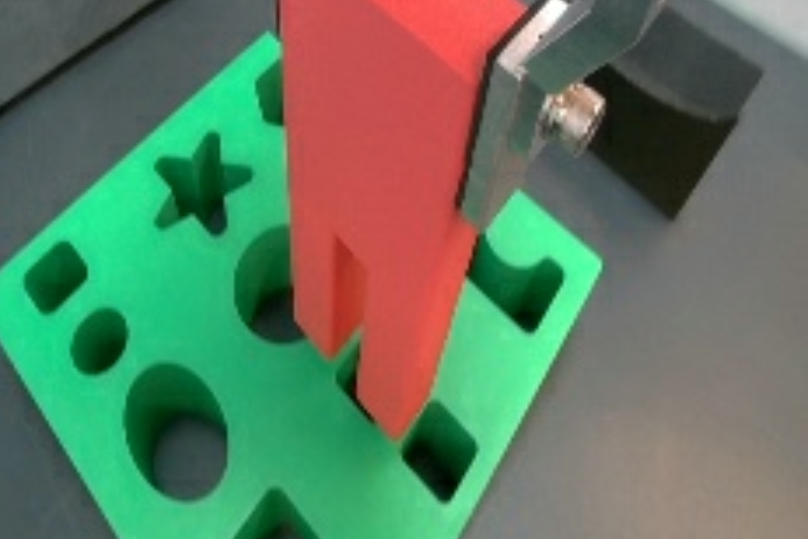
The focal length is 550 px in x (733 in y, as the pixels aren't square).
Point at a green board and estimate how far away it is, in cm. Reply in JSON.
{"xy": [141, 309], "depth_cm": 26.9}
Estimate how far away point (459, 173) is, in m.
0.127
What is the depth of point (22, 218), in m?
0.349
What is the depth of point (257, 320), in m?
0.321
